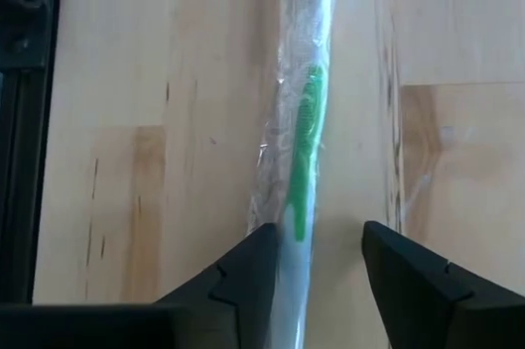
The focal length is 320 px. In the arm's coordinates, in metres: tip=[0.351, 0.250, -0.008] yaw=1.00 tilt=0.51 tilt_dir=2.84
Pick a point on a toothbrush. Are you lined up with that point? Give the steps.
Toothbrush: at (304, 149)
Going straight down, the gripper lands at: (326, 232)
Offset right in the picture ≈ -0.006 m
Offset up in the picture ≈ 0.026 m
Picture right, in the arm's axes = (cos(yaw), sin(yaw)) = (cos(1.00), sin(1.00)) = (0.540, 0.841)
Picture up, in the arm's axes = (-sin(yaw), cos(yaw)) = (-0.841, 0.540)
Move = offset right × picture right + offset up × picture up = -0.006 × (0.540, 0.841) + 0.026 × (-0.841, 0.540) = (-0.025, 0.009) m
New position = tip + move = (0.351, 0.250) + (-0.025, 0.009) = (0.326, 0.259) m
Distance to move = √((-0.025)² + 0.009²) = 0.027 m
Lined up (within 0.02 m)? 0.027 ≥ 0.02, so no
